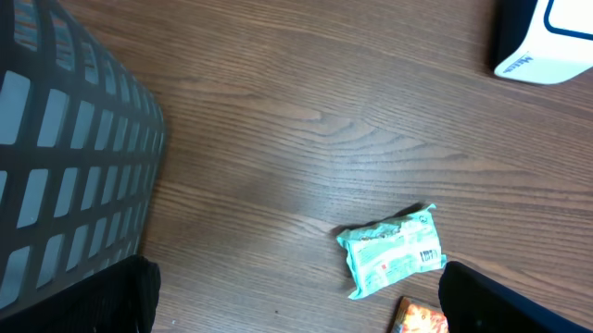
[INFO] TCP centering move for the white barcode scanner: right by 257 millimetres and up by 40 millimetres
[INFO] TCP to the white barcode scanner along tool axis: 260 millimetres
